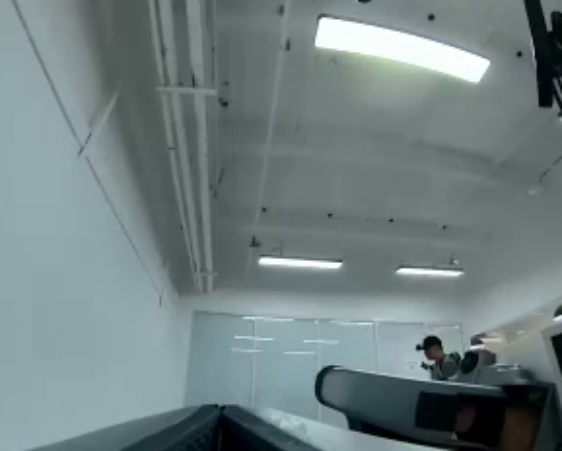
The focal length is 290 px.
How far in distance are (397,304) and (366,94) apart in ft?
11.141

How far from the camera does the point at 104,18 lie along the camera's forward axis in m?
1.377

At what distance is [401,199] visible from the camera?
3584 mm

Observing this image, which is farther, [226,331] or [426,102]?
[226,331]

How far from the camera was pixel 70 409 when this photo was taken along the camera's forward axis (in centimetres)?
110.2

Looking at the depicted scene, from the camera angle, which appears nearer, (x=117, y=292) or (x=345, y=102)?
(x=117, y=292)

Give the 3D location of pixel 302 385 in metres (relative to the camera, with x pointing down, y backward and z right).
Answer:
(2.221, -3.789, 0.374)

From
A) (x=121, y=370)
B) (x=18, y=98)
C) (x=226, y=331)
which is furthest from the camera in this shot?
(x=226, y=331)

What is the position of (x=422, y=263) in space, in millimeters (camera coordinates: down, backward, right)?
(562, -4707, 2310)

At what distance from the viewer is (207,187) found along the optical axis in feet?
8.347

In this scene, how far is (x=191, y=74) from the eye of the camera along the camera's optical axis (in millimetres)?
1746

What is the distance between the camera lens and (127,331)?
1901mm

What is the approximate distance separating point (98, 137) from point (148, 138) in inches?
34.89

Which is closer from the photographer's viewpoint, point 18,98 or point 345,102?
point 18,98

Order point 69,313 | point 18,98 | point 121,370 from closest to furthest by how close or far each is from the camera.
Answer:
point 18,98 < point 69,313 < point 121,370

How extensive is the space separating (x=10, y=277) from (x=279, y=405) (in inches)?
148.60

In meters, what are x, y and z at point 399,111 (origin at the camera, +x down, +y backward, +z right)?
(-1.040, -2.676, 1.097)

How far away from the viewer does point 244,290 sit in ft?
14.540

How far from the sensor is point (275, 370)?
3.857 metres

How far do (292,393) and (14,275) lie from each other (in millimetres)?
3814

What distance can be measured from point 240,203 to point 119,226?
1.834 m

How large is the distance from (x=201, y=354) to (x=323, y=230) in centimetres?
245.6

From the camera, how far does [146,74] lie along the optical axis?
1965 millimetres
